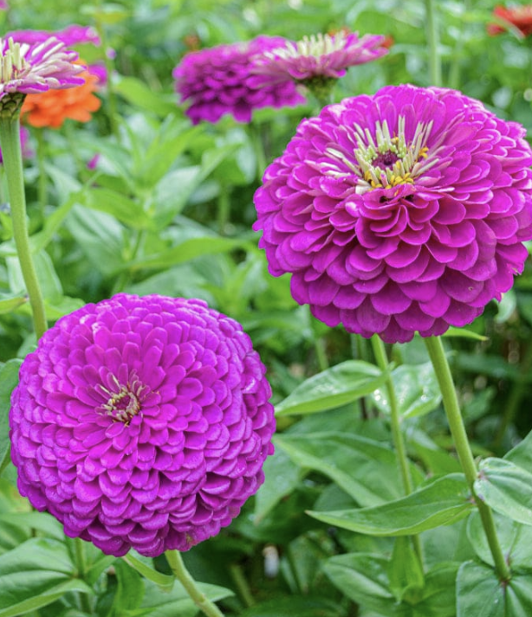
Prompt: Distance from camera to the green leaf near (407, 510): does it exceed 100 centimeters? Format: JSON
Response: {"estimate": false}

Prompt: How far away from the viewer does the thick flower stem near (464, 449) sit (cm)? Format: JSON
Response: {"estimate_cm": 48.2}

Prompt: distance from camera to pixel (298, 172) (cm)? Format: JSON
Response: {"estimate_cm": 45.3}

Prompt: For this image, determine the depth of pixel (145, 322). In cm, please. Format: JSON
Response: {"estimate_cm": 44.9}

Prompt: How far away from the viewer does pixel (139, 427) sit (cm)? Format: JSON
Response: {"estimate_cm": 43.6}

